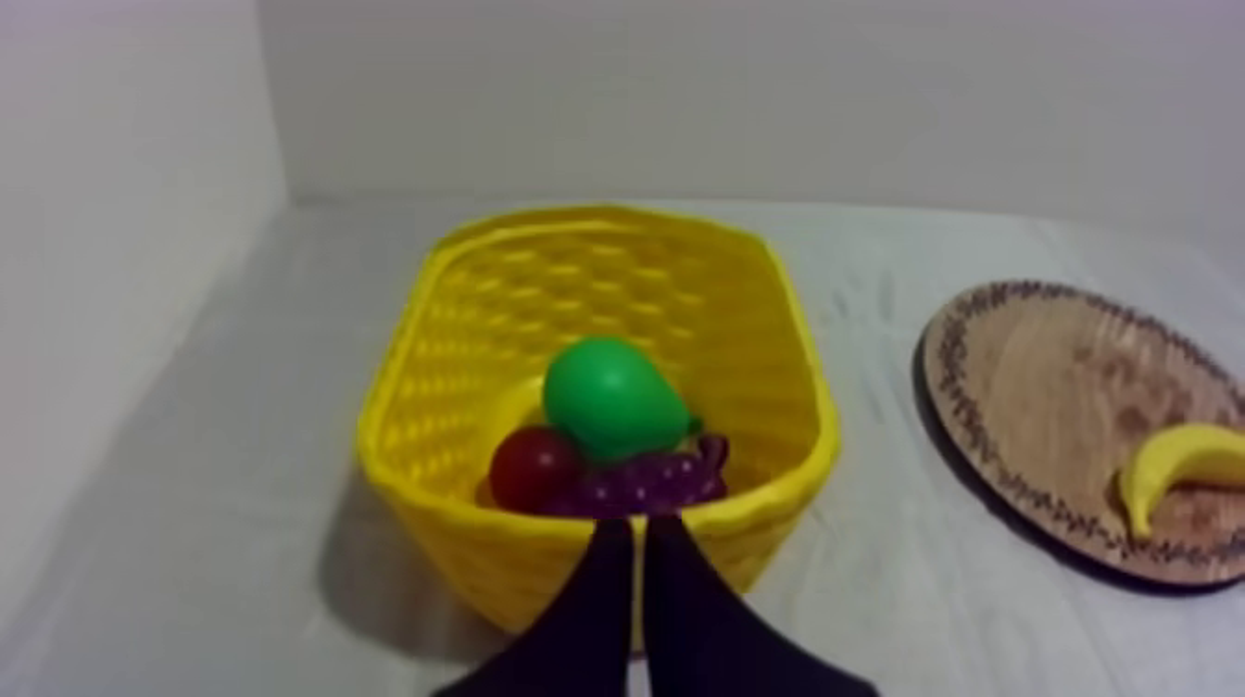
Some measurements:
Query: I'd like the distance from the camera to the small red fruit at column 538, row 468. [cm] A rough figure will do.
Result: 32 centimeters
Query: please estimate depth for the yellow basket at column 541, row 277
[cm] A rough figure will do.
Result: 40 centimeters
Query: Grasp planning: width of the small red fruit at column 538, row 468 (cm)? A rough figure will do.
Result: 4 centimeters
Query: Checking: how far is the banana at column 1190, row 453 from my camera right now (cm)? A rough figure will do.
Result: 33 centimeters
